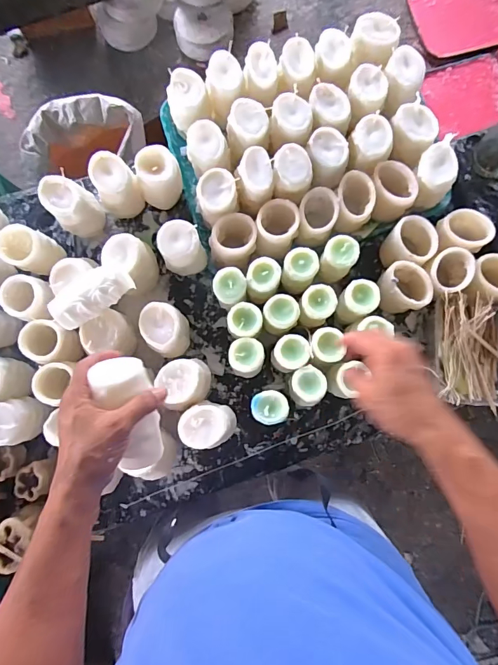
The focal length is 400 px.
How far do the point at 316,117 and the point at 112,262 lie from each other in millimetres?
384

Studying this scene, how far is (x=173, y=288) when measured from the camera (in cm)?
69.0

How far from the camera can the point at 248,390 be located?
0.67 metres

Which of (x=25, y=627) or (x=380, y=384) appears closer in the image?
(x=25, y=627)

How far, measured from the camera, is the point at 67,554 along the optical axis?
0.35m

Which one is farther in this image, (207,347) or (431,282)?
(207,347)

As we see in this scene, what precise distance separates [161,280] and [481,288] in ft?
1.67

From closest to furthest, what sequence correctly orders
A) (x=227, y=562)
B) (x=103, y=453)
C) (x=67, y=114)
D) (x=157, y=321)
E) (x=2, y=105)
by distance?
(x=227, y=562) < (x=103, y=453) < (x=157, y=321) < (x=67, y=114) < (x=2, y=105)

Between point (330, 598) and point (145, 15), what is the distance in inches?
68.98

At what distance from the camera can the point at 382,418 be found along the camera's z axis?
0.41 metres

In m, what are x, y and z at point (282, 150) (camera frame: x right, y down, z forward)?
(0.052, -0.277, 0.613)

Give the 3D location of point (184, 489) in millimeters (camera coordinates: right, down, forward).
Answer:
(-103, 251, 641)

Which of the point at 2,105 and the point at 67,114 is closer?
the point at 67,114

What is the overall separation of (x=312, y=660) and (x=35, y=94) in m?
1.83

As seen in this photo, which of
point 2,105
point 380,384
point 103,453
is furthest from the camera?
point 2,105

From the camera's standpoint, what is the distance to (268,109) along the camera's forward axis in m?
0.63

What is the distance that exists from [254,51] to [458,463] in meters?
0.65

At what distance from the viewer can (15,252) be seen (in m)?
0.59

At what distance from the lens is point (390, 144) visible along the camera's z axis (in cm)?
61.7

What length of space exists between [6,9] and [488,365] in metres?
1.64

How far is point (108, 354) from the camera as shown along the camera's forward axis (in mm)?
447

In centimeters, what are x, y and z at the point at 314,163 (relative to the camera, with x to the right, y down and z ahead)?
(10.1, -26.1, 62.2)

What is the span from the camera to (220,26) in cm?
143.8
